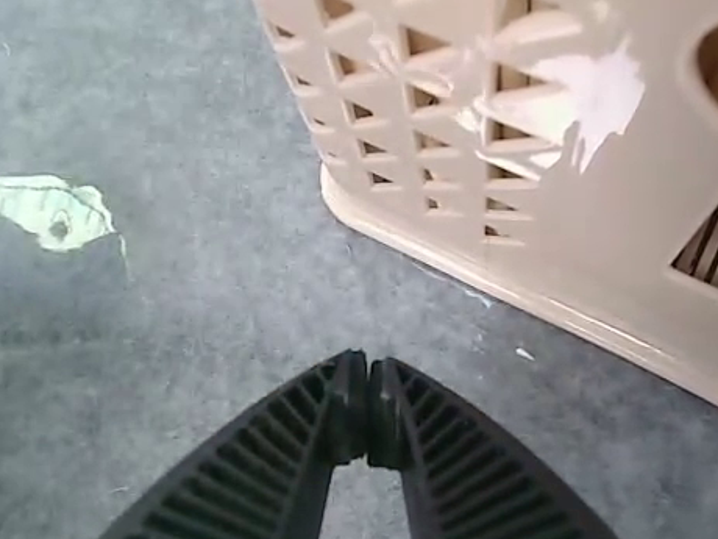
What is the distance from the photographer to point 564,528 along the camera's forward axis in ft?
0.274

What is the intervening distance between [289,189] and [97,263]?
59mm

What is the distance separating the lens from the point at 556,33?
0.088 m

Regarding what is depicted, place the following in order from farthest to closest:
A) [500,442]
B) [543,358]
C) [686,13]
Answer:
1. [543,358]
2. [500,442]
3. [686,13]

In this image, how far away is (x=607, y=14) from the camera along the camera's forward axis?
0.263 ft

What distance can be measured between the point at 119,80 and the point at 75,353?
88 mm

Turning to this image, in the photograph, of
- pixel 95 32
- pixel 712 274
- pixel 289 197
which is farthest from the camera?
pixel 95 32

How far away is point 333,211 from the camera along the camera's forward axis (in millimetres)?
204

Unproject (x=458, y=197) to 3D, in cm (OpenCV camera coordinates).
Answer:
(2.2, -1.6, 15.3)

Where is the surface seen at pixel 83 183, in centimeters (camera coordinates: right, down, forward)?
(-8.2, -2.6, 22.1)

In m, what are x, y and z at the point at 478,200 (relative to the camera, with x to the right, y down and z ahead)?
(0.025, -0.015, 0.148)

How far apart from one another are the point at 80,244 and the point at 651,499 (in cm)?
17.2

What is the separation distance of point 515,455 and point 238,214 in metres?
0.134

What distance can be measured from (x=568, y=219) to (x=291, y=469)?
0.071m

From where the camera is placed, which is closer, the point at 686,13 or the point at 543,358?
the point at 686,13

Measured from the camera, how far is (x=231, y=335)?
0.652 feet

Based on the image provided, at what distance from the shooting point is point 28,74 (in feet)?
0.780

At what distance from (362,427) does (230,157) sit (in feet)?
0.396

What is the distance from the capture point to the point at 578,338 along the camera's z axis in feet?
0.607

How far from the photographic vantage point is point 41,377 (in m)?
0.202

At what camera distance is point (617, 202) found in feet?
0.385

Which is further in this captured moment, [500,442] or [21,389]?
[21,389]

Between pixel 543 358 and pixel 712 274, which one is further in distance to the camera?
pixel 543 358
